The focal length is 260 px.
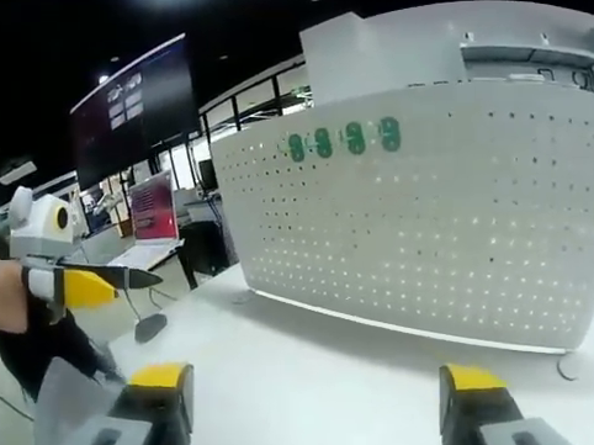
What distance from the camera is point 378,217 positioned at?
0.355 m

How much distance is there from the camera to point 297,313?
20.21 inches

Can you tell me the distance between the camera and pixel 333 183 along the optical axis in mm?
385

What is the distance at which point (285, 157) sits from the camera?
424 millimetres

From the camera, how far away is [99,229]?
146.15 inches

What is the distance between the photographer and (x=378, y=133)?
0.313 m

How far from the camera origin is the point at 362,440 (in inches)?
8.63

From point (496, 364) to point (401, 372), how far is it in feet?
0.493

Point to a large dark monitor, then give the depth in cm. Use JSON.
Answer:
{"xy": [137, 104], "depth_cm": 65.5}

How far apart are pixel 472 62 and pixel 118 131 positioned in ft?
8.616

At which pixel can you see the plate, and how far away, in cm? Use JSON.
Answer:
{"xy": [433, 227], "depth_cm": 30.7}

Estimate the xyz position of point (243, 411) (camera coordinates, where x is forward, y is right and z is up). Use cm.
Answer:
(29.6, -8.2, -26.6)

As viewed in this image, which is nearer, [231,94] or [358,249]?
[358,249]

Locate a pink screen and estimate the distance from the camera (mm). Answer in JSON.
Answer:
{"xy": [153, 208], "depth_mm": 850}

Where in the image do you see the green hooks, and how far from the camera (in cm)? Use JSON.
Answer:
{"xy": [356, 138], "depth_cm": 33.6}

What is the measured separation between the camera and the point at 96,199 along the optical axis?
4225 mm

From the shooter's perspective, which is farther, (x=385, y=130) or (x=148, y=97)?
(x=148, y=97)

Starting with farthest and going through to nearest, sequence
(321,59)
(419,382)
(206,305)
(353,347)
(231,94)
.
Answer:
(231,94)
(321,59)
(206,305)
(353,347)
(419,382)

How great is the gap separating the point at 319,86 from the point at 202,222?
6.763 ft

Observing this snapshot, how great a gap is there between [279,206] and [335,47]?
9.456 ft

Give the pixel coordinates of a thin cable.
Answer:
(563, 372)

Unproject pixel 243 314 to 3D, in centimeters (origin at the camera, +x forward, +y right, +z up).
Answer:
(54.6, -12.1, -20.3)
